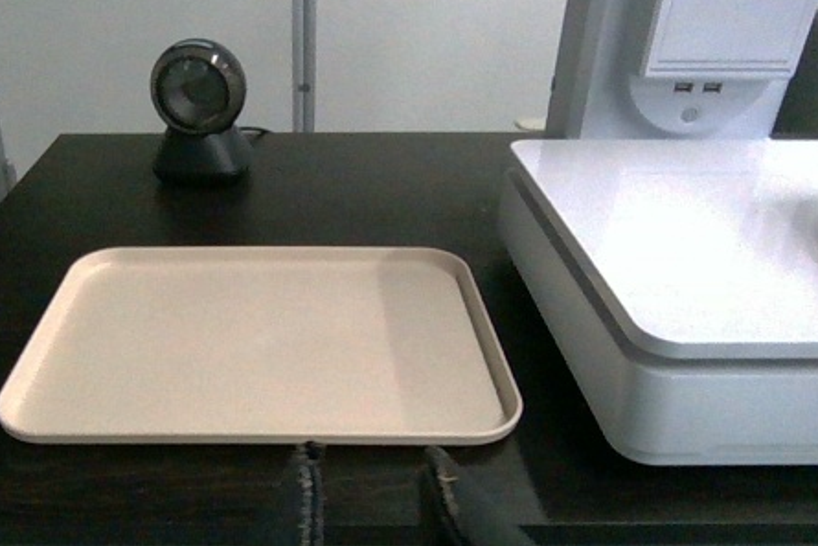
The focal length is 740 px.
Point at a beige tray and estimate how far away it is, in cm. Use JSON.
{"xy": [159, 344], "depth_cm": 49.8}
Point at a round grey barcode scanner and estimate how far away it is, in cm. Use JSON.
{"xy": [199, 79], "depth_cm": 70.1}
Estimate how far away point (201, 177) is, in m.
0.728
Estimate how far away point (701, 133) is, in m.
0.649
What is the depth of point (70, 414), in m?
0.432
